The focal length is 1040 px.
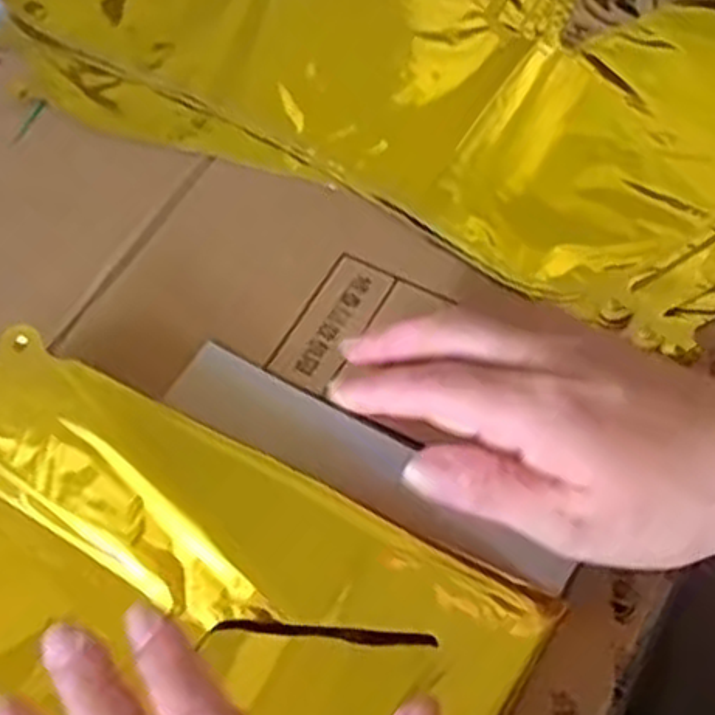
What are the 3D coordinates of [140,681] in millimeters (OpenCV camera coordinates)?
(-60, 91, 297)

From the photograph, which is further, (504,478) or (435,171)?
(435,171)

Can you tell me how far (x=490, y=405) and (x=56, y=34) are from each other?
1.021 feet

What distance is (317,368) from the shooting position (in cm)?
40.8

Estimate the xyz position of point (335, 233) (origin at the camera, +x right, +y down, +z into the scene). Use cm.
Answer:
(-0.8, -5.2, 44.2)

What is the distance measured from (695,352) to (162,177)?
236 mm

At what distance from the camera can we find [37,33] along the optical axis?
51.5cm

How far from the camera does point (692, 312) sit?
41.6 cm

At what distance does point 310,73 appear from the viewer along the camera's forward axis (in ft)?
1.614

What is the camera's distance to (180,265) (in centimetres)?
43.2

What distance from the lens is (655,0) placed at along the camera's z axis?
1.697ft

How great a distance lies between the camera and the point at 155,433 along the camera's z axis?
1.226 ft

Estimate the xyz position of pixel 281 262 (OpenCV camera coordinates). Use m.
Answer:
(-0.030, -0.039, 0.436)

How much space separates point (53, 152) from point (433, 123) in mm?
166

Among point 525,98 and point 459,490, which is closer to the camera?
point 459,490

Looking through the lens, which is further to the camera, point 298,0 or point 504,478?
point 298,0

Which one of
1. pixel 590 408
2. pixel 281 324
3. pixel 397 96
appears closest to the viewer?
pixel 590 408

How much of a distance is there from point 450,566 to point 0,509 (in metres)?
0.157

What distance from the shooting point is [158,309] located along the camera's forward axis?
420 millimetres

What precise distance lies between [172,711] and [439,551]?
11.1 centimetres

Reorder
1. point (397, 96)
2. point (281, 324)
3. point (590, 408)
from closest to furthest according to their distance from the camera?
point (590, 408), point (281, 324), point (397, 96)

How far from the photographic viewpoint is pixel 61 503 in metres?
0.372

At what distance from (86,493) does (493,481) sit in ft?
0.475
